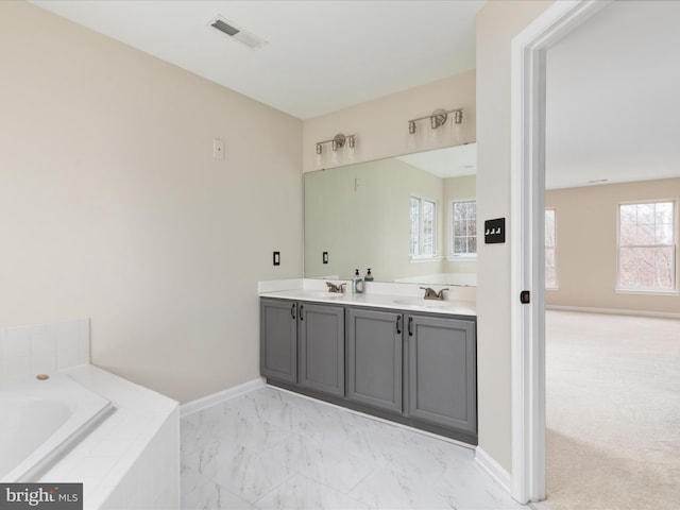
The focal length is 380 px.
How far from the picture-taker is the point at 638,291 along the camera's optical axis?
6.78 m

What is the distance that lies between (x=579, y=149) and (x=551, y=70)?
2460mm

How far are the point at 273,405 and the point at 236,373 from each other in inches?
16.7

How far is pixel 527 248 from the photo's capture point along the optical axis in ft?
5.57

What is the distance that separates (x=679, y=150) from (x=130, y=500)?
6373 mm

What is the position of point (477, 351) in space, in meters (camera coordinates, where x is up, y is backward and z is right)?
(-0.53, -2.08, 0.76)

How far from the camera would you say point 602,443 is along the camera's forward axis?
2.27m

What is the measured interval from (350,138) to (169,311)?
201cm

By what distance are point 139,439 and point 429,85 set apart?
9.26ft

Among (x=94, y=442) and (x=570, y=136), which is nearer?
(x=94, y=442)

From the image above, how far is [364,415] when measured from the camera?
8.67 feet

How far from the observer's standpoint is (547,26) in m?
1.52

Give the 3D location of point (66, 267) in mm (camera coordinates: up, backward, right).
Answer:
(-68, -2084, -1518)

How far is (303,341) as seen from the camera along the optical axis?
2.92 meters

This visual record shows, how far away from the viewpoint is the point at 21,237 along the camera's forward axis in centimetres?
192

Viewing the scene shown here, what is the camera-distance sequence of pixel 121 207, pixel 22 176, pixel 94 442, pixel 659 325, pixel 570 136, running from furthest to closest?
pixel 659 325
pixel 570 136
pixel 121 207
pixel 22 176
pixel 94 442

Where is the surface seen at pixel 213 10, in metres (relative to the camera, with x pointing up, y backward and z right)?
(1.30, -2.00, -0.68)

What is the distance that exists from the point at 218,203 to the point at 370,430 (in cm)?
196

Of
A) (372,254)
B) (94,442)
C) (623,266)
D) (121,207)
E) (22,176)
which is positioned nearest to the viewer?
(94,442)

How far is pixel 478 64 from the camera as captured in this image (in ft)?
6.79

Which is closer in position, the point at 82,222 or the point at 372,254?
the point at 82,222

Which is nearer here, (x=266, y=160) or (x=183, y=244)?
(x=183, y=244)

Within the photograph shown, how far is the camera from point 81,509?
94 centimetres
